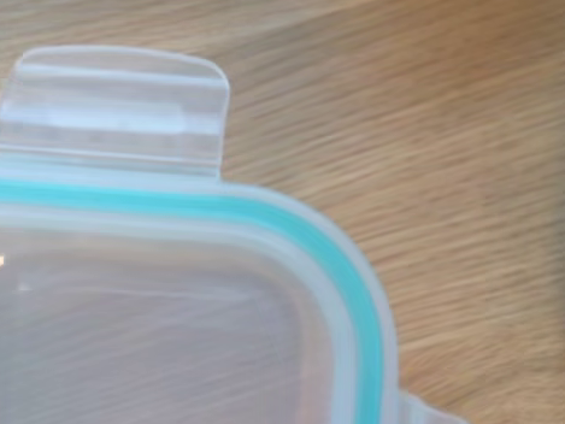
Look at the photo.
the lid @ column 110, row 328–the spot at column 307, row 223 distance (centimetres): 7
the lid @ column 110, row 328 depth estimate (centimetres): 21
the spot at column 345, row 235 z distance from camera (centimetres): 21
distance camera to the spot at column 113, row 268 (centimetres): 21
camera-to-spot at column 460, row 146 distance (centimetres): 21
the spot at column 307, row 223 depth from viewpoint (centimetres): 21
